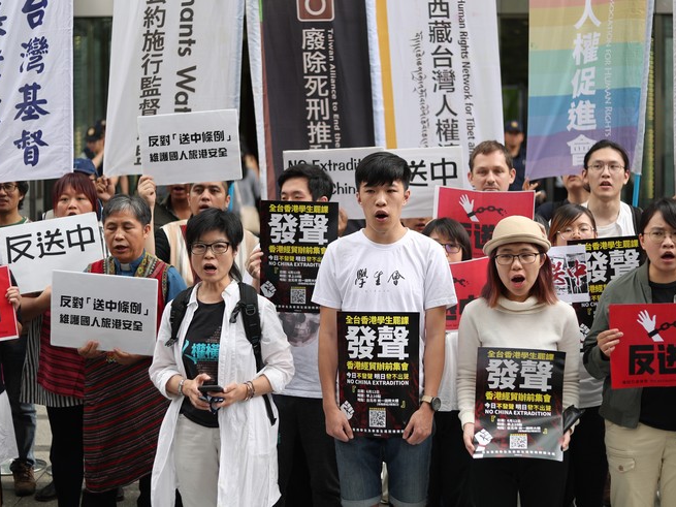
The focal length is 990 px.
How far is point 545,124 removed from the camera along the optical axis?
291 inches

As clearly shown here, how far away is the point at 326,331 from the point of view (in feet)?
15.5

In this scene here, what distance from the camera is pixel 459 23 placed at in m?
7.50

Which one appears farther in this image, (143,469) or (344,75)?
(344,75)

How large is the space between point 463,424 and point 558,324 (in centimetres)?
64

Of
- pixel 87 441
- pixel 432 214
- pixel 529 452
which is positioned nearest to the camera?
pixel 529 452

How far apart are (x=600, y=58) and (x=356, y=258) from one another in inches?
141

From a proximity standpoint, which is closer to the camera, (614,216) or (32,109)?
(614,216)

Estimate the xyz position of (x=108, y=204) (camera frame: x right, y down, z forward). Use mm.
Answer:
(-1261, -267, 5425)

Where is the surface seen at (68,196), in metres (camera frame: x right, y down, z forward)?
(-1.75, -0.37, 6.40)

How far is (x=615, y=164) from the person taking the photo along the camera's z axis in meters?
6.02

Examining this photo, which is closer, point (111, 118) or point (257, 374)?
point (257, 374)

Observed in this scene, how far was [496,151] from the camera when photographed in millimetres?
6260

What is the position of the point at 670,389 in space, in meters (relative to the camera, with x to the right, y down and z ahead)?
(1.59, 0.65, 4.70)

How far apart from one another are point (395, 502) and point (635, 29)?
14.2 ft

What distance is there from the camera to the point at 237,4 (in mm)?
7451

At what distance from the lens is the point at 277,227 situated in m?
5.37

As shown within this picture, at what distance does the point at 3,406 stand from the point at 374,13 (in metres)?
3.92

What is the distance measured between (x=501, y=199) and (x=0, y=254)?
3.09 meters

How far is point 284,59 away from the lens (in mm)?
7591

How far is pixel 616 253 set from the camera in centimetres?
536

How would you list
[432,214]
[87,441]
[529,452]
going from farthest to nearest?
1. [432,214]
2. [87,441]
3. [529,452]

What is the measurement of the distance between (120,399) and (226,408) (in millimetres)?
982
